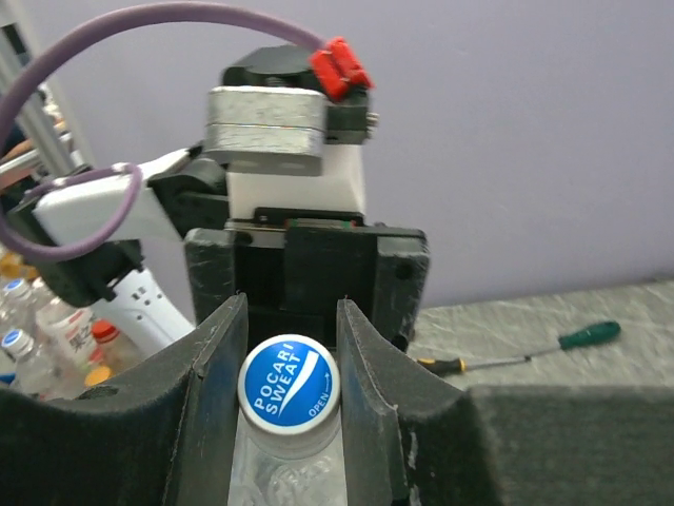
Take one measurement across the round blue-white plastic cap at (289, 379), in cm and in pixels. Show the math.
Physical size ≈ 3.3 cm
Endpoints: (289, 334), (289, 458)
Size in the image = 458 − 334 = 124 px
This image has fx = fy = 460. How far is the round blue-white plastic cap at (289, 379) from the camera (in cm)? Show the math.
Depth = focal length × physical size / size in the image = 460 × 3.3 / 124 = 12.2 cm
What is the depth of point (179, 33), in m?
0.608
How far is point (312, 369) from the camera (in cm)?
12.5
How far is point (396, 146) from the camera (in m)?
0.665
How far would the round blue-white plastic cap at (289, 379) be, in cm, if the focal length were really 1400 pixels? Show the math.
Depth = focal length × physical size / size in the image = 1400 × 3.3 / 124 = 37.3 cm
